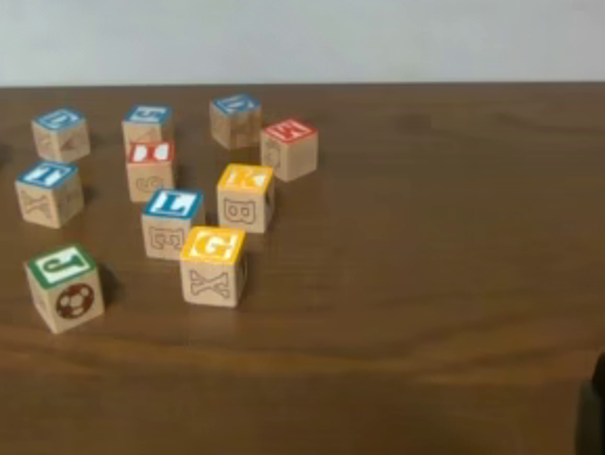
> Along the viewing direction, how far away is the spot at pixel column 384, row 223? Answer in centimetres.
43.1 centimetres
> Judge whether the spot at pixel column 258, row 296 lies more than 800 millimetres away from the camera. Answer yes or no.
no
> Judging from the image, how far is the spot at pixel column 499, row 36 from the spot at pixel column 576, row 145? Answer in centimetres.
13.2 centimetres
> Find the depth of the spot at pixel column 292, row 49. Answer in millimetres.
597 millimetres
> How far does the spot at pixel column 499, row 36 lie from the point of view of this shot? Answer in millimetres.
594 millimetres
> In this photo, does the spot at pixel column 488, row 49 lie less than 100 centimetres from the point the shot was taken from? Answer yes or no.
yes
